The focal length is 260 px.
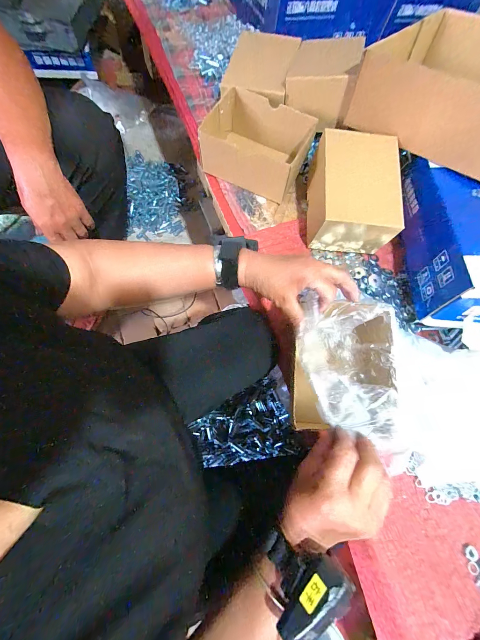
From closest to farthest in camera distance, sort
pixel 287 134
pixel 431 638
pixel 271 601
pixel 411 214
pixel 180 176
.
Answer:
pixel 271 601 → pixel 431 638 → pixel 411 214 → pixel 287 134 → pixel 180 176

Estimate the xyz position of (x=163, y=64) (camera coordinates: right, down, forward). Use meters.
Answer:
(-0.193, -0.645, 0.659)

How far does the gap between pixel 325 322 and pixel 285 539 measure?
0.820 feet

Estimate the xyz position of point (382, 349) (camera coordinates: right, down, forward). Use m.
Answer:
(0.184, 0.038, 0.337)

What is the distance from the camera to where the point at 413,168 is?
1.525 feet

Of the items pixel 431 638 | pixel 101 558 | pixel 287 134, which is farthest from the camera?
pixel 287 134

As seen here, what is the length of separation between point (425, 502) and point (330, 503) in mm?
257

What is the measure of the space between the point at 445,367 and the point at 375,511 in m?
0.28

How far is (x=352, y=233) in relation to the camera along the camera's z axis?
0.45m

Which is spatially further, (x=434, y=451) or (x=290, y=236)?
(x=290, y=236)

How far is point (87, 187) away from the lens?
58.3cm

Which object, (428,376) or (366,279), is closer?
(428,376)

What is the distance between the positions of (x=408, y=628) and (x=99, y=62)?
77.89 inches

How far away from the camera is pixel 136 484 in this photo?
0.705 feet

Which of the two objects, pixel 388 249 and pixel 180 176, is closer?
pixel 388 249

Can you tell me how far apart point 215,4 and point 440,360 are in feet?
3.85

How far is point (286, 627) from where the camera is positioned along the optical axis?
0.713ft

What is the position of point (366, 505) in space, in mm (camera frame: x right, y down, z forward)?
(114, 169, 237)

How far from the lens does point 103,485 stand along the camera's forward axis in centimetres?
19.9

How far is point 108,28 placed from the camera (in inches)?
43.05

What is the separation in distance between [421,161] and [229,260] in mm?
408

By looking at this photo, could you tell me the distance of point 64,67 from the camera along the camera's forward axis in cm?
102.7

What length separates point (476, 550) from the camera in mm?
364
